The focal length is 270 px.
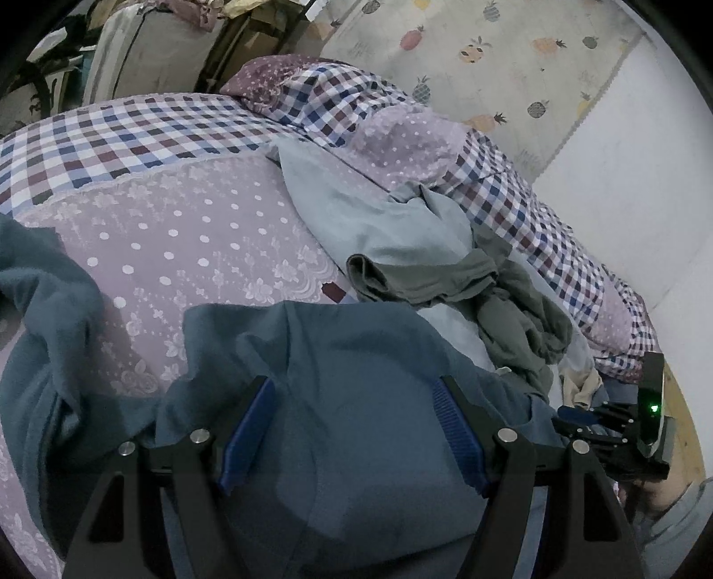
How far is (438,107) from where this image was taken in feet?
2.712

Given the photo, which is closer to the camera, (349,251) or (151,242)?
(151,242)

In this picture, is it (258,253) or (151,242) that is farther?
(258,253)

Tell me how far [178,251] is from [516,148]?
1.163 meters

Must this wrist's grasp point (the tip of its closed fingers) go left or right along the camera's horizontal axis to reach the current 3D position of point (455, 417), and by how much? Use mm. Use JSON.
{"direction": "right", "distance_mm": 36}

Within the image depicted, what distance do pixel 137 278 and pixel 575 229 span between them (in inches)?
53.09

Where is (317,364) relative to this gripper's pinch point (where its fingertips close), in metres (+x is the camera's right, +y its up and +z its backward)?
(-0.022, -0.001, -0.041)

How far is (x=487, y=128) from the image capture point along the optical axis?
2.645ft

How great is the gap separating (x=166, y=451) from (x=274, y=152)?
406 mm

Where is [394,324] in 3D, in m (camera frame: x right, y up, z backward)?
(0.032, -0.011, -0.201)

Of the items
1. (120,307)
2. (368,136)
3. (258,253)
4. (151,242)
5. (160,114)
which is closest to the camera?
(120,307)

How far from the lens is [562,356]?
39.7cm

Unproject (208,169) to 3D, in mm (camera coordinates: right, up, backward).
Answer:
(-170, 165, -264)

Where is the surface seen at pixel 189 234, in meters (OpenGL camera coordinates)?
(-0.136, 0.062, -0.195)

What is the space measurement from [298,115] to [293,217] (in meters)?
0.416

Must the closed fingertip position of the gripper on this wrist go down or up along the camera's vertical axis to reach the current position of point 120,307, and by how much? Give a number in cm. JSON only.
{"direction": "up", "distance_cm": 3.5}

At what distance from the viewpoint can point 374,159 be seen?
1.802 feet

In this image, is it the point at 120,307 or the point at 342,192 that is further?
the point at 342,192

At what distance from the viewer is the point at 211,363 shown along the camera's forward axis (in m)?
0.126

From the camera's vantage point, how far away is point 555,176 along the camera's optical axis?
2.581 feet

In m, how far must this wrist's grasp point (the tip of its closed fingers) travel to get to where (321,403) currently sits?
0.038

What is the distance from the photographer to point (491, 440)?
6.8cm

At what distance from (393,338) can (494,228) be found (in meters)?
0.538

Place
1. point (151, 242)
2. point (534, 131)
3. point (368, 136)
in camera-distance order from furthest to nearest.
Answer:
point (534, 131), point (368, 136), point (151, 242)

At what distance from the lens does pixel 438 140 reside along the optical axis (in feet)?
1.661

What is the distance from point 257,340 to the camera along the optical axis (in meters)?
0.155

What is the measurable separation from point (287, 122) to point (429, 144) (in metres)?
0.326
